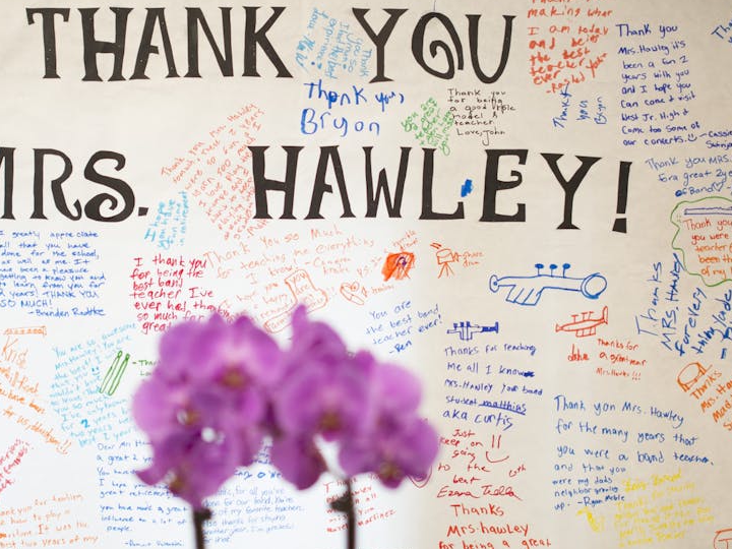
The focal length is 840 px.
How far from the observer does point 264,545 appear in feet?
6.50

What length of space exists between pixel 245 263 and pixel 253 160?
9.9 inches

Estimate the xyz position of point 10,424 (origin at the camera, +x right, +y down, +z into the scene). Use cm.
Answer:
(-85, 36, 195)

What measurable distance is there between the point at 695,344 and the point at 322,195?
963mm

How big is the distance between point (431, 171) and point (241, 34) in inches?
22.2

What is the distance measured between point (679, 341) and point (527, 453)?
45 centimetres

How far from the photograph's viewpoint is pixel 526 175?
81.6 inches

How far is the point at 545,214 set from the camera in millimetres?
2071

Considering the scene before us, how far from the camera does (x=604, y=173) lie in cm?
209

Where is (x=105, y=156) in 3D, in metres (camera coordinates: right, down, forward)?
(-0.63, -0.28, 2.00)

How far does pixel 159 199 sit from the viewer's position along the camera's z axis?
1999mm

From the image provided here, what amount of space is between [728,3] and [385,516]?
1.49 m

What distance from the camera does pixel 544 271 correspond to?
206 centimetres

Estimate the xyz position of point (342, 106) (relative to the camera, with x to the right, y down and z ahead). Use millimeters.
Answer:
(-60, -403, 2050)

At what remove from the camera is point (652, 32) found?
2.12 meters

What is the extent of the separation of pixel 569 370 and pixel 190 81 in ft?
3.75

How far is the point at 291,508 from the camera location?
1.99 m

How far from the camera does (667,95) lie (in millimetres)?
2110
